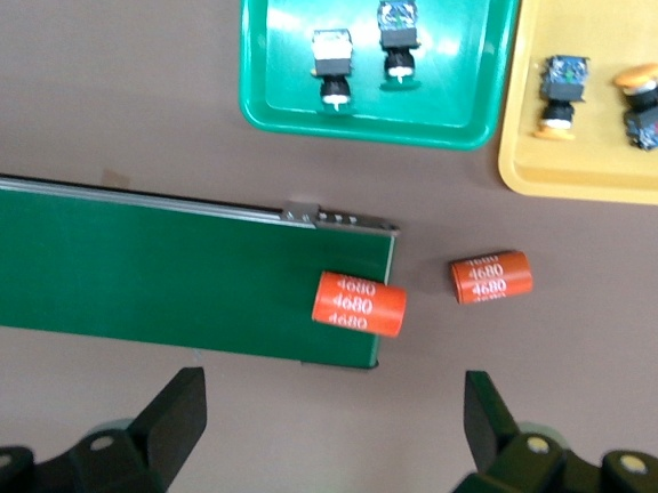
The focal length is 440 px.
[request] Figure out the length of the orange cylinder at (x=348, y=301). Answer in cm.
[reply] 8.4
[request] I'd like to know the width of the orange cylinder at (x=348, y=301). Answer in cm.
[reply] 4.8
